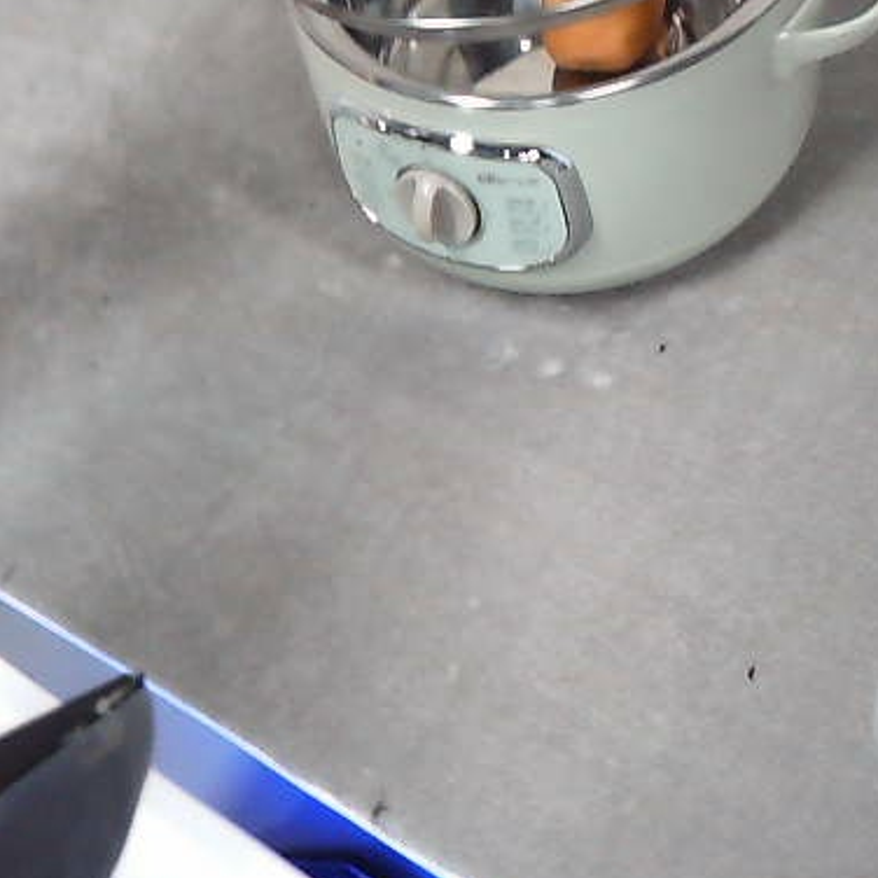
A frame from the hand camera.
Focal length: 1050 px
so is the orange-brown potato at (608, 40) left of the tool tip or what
No
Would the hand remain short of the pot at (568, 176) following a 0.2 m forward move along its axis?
Yes
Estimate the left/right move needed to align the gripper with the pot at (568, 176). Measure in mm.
About 14 mm right.
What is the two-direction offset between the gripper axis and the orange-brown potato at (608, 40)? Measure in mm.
You'd move 34 mm right and 93 mm up.
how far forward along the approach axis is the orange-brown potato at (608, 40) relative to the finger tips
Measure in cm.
The orange-brown potato at (608, 40) is 41.3 cm ahead.
